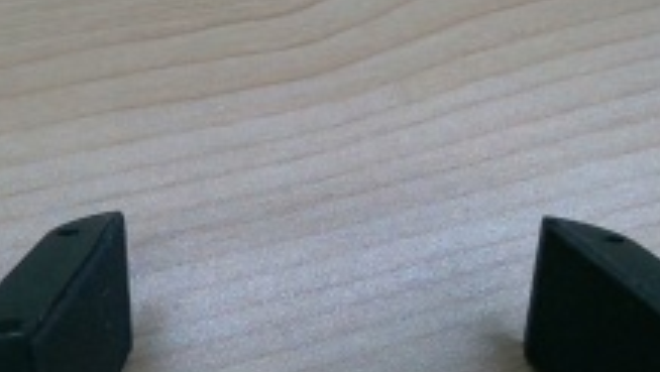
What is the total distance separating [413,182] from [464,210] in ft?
0.04

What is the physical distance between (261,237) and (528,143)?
0.06 meters

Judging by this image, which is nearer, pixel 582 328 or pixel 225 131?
pixel 582 328

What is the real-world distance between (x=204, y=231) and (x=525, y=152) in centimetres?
6.6

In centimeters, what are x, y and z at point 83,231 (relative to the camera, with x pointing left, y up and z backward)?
(3.3, -0.6, -8.4)

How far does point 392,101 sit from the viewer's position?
0.14 meters

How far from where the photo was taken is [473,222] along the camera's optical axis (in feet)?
0.41

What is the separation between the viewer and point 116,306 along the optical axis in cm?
8.6

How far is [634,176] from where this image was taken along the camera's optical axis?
0.443 feet

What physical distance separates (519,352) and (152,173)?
0.07 metres

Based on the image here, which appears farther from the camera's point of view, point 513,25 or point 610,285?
point 513,25

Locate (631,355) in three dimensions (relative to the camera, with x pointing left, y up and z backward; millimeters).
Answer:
(-32, -18, -72)

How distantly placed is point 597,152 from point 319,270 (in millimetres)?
62

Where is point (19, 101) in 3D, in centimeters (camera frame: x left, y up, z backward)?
(6.4, 1.8, -13.1)

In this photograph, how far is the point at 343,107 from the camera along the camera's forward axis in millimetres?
137

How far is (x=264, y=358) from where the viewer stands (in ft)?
0.35

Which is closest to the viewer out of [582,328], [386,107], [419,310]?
[582,328]

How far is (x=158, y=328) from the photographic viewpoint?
109 millimetres

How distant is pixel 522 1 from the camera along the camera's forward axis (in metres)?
0.16

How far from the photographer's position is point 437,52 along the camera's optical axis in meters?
0.15

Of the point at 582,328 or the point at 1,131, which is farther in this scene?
the point at 1,131

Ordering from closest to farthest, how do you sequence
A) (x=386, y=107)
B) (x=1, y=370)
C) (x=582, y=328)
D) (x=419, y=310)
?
(x=1, y=370)
(x=582, y=328)
(x=419, y=310)
(x=386, y=107)

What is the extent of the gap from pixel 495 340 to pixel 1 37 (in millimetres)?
119
